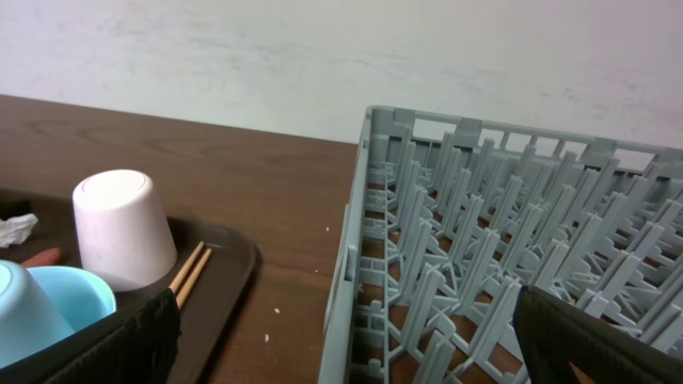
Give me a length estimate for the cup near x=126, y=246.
~4.0 inches
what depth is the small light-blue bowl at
~9.5 inches
